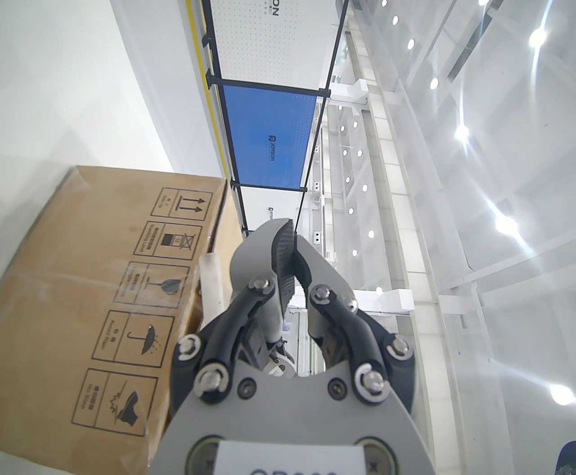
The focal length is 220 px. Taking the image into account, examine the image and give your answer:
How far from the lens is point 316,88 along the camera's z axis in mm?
2002

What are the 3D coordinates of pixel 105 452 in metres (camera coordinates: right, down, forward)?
(-0.113, 0.129, 0.114)

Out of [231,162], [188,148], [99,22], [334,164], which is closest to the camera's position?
[99,22]

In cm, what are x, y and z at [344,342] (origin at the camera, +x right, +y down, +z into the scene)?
(1.7, 3.6, 7.4)

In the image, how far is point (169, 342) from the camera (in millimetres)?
142

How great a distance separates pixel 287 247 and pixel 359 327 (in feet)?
0.181

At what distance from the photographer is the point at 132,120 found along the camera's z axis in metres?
0.290

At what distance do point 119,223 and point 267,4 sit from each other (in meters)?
2.205

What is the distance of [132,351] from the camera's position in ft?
0.450

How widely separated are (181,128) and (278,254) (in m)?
1.938

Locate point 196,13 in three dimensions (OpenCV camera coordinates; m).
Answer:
(-0.766, -1.760, 1.556)

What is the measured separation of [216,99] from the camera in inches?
87.43

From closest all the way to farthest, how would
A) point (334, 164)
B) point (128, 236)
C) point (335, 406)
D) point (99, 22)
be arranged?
point (335, 406) → point (128, 236) → point (99, 22) → point (334, 164)

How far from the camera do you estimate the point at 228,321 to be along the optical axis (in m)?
0.077

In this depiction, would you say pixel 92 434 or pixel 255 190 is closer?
pixel 92 434

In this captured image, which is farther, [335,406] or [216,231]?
[216,231]

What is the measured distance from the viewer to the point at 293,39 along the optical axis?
169.3 centimetres

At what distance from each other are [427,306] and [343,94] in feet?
17.353

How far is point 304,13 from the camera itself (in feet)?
5.054

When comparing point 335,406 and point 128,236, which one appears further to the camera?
point 128,236

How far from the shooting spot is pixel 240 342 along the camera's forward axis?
0.074 m

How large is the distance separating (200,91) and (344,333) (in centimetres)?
241.8

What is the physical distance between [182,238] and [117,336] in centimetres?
8.1
